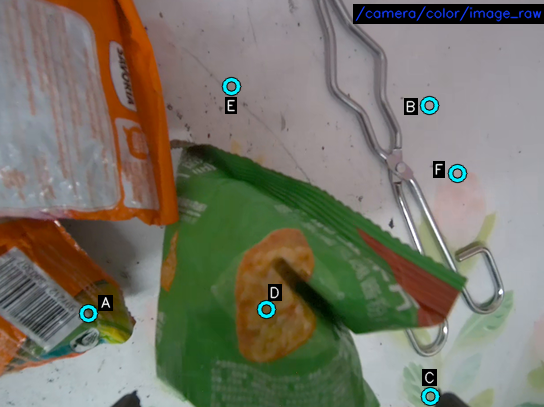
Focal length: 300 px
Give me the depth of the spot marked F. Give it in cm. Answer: 18.6
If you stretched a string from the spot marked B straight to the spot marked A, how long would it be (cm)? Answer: 20.4
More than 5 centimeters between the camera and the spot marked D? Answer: Yes
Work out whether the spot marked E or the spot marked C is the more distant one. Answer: spot marked C
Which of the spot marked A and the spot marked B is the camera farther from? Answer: spot marked B
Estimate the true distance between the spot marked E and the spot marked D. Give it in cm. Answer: 12.0
